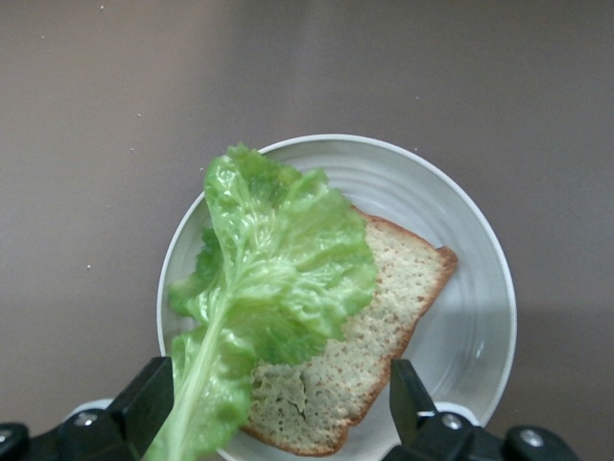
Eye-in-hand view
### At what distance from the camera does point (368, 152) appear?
217mm

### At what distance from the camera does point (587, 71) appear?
221mm

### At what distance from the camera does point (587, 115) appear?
219mm

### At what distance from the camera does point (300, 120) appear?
249mm

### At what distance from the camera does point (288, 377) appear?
210mm

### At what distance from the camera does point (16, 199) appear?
280mm

